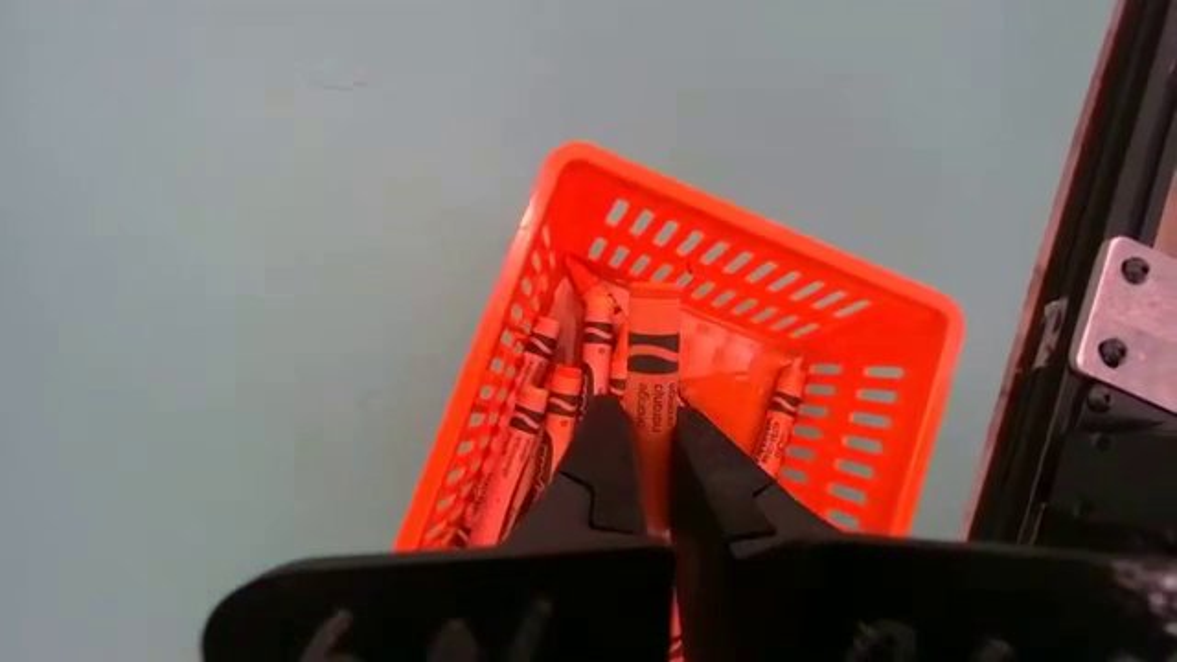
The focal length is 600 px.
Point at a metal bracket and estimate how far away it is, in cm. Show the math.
Position in the image: (1122, 331)
Opposite edges: (1122, 236), (1122, 390)
Span in pixels = 390 − 236 = 154 px
Real span ≈ 5.3 cm
Depth = focal length × real span / span in pixels = 600 × 5.3 / 154 = 20.6 cm
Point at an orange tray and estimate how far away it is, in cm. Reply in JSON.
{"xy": [865, 398], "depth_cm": 17.2}
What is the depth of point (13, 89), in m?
0.18
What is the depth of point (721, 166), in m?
0.21
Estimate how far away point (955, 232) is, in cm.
21.4
